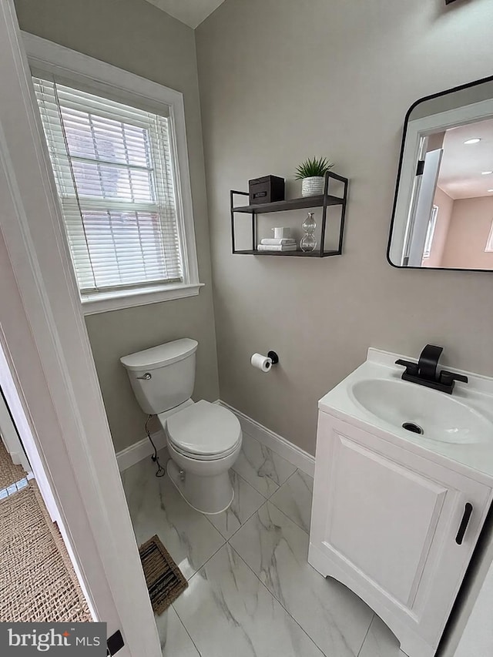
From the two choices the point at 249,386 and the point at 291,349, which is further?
the point at 249,386

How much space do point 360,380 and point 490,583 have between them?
666 millimetres

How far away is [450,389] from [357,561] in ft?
2.47

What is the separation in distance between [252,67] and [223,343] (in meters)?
1.63

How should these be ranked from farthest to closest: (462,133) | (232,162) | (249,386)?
(249,386) → (232,162) → (462,133)

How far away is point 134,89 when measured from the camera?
4.81ft

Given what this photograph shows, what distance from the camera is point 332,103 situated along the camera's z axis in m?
1.21

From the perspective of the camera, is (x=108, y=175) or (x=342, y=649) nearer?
(x=342, y=649)

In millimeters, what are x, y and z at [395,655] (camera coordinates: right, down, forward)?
(539, 1181, 1008)

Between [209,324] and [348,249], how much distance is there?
1.16 metres

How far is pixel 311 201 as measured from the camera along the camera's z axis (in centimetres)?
122

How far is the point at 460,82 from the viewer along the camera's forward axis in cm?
92

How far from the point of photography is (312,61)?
1225 mm

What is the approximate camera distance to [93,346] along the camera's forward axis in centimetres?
157

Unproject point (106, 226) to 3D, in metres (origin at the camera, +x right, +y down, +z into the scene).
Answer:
(-0.78, -0.57, 1.56)

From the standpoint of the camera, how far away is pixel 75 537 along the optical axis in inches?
28.8

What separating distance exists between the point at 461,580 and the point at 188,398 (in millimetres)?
1448

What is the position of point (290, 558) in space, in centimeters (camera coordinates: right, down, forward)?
(21, 109, 132)

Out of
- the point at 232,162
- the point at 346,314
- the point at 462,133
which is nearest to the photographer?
the point at 462,133

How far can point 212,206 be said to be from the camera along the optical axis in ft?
6.08

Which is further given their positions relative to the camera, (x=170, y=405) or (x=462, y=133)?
(x=170, y=405)

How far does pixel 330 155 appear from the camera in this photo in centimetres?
126

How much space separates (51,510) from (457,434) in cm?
178
